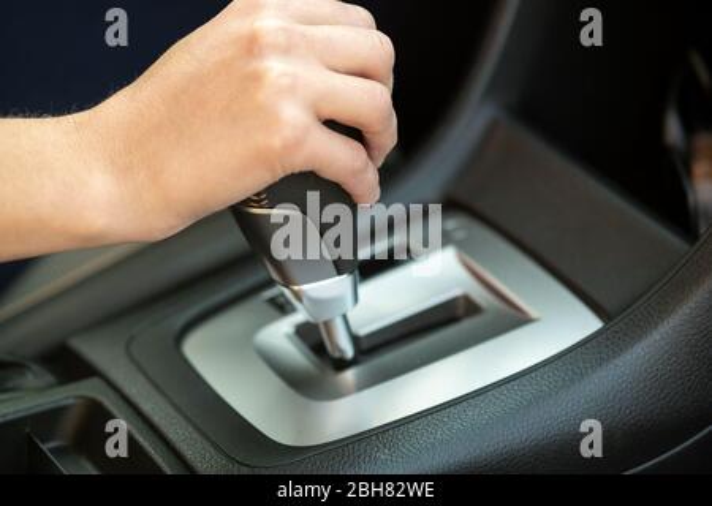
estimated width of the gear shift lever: 41 mm
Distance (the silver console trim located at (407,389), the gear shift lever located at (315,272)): 85 mm
